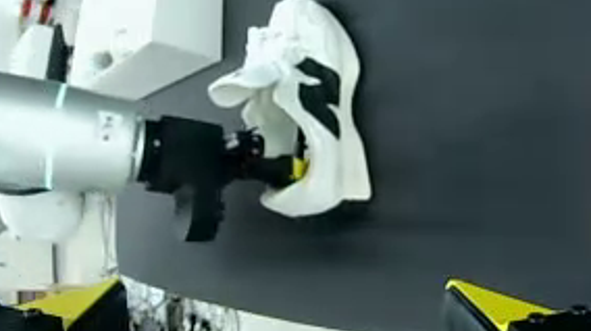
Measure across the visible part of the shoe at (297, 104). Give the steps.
Physical span ≈ 22.5 cm
Edge pixels: (260, 29), (345, 198)
Span in the image = sqrt((345 - 260)^2 + (198 - 29)^2) = 189 px
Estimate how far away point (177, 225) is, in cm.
41.7
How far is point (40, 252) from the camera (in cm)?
342.9
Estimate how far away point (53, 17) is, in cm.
480.4
